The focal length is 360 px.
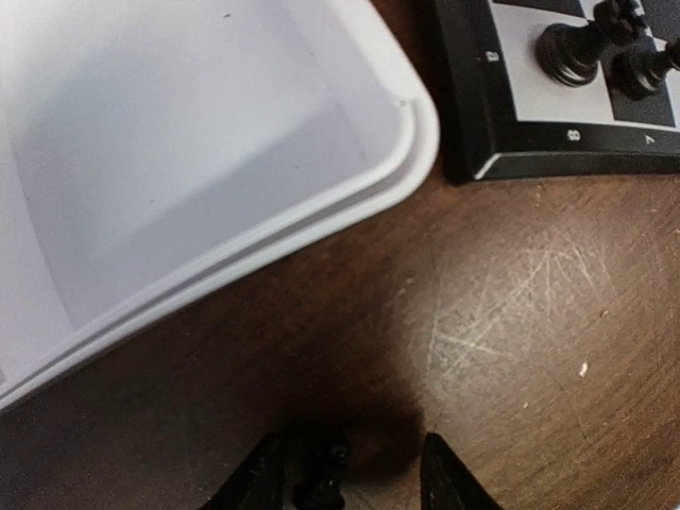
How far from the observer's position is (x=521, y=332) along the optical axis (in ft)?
0.310

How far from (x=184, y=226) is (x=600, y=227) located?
0.397ft

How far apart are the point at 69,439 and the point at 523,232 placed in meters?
0.168

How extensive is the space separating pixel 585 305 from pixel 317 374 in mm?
84

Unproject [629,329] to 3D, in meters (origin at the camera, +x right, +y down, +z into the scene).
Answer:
(0.097, 0.022, 0.097)

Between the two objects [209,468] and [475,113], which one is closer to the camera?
[475,113]

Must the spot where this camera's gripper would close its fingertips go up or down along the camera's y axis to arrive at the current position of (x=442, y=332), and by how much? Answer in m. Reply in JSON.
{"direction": "up", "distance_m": 0.035}

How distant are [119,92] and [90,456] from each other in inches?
4.83

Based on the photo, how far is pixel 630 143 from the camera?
7.4cm

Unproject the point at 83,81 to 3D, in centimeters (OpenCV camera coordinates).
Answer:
(-8.1, -5.6, 7.8)

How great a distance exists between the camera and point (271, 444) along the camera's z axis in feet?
0.273

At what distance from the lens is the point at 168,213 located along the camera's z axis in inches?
3.30

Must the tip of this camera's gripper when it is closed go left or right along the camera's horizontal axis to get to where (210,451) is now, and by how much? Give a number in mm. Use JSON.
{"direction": "left", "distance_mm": 44}

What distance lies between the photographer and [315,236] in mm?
48

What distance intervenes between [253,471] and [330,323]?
4.2 centimetres

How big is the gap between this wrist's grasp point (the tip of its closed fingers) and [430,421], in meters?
0.024

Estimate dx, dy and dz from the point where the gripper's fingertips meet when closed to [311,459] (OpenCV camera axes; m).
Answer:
(-0.012, 0.005, 0.003)

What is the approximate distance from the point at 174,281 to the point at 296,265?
43 millimetres

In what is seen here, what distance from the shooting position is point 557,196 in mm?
91

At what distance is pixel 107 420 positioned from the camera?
92mm

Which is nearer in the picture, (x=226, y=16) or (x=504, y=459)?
(x=226, y=16)

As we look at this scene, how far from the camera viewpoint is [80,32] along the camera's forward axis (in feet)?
0.249

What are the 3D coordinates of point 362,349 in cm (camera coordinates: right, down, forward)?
(0.3, 2.2, 9.3)

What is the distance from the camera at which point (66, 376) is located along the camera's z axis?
0.090 meters
